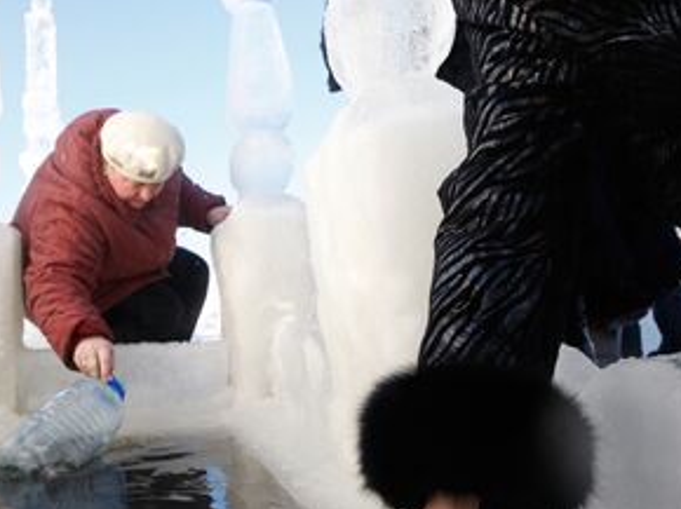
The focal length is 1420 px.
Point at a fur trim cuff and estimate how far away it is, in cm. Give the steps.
Location: (477, 444)
Endpoints: (362, 423), (590, 463)
Apparent size = √((590 − 362)² + (463 − 423)²) = 231 px
True size ≈ 20.2 cm
Depth = focal length × true size ÷ apparent size = 1420 × 20.2 ÷ 231 = 124.2 cm
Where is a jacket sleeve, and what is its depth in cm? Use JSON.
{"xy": [496, 308], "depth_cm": 130.0}
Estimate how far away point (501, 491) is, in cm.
122.4
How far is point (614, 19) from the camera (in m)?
1.35
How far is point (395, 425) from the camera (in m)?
1.27
